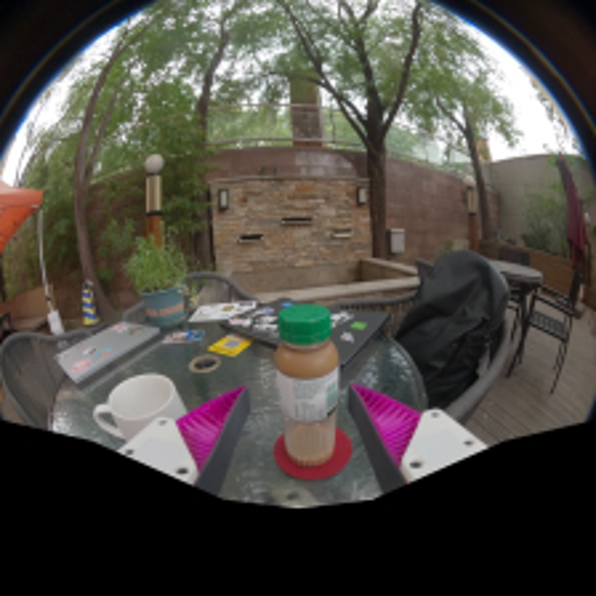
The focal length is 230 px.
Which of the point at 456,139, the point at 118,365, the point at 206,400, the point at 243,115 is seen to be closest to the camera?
the point at 206,400

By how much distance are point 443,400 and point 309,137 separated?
13.588 feet

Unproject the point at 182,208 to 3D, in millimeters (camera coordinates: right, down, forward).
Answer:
(-1464, -1112, 2531)

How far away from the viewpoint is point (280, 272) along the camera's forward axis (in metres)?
3.695

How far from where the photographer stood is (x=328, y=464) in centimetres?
20.3

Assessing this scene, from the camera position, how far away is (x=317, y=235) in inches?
145.44

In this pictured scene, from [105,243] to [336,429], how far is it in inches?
146.16

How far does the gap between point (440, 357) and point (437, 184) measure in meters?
5.311

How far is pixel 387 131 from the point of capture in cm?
305.7

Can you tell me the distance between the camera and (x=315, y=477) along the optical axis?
18.6cm

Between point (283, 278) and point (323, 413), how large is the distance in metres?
3.573

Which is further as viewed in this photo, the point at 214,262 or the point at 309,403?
the point at 214,262

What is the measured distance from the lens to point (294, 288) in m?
3.790

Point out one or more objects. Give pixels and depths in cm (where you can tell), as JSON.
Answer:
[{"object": "white mug", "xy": [137, 405], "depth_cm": 22.3}, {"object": "small potted plant", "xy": [163, 278], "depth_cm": 61.1}, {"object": "bottle", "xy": [309, 389], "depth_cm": 17.1}, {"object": "round glass tabletop", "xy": [107, 373]}, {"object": "red coaster", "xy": [312, 472], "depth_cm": 19.4}, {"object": "covered grill", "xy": [450, 320], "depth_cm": 48.2}]

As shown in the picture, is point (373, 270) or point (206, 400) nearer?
point (206, 400)

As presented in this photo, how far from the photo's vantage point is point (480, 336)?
0.388 m

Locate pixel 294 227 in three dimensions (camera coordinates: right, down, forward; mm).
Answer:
(-66, -1095, 3568)

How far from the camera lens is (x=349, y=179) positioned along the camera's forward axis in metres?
3.569
